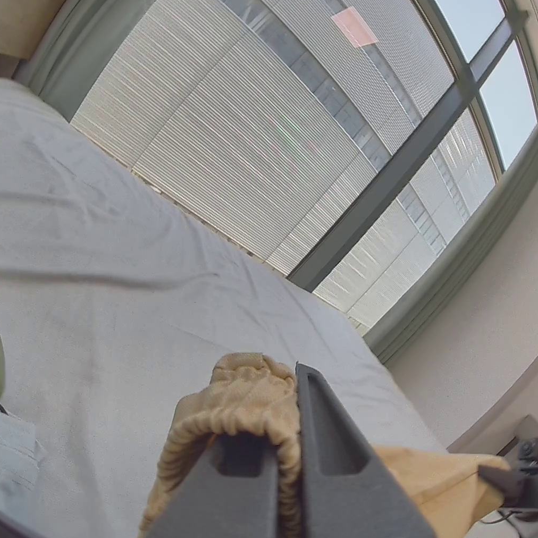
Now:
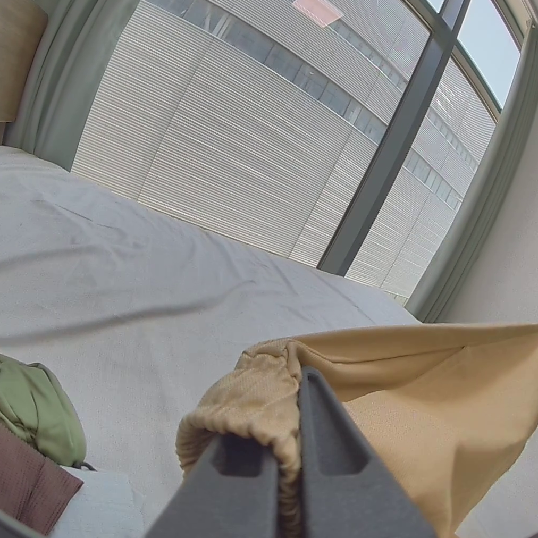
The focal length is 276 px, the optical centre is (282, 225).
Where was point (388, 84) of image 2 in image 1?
[404, 118]
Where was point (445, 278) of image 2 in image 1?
[409, 318]
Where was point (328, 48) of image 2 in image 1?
[355, 69]
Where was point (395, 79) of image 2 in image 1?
[412, 115]
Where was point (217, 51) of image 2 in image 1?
[249, 43]
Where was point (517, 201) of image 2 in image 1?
[497, 261]
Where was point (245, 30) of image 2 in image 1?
[281, 30]
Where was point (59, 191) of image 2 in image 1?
[53, 138]
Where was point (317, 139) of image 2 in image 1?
[318, 153]
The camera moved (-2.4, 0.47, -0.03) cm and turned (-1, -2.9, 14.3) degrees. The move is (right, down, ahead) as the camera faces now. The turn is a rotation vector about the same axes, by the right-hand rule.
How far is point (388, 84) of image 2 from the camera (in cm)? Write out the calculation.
Same point in image 1: (404, 118)
Lens distortion: too large to triangulate
Depth by eye ≈ 139.5 cm
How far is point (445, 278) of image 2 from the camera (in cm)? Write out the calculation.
Same point in image 1: (409, 318)
Lens distortion: too large to triangulate
Depth by eye ≈ 169.2 cm
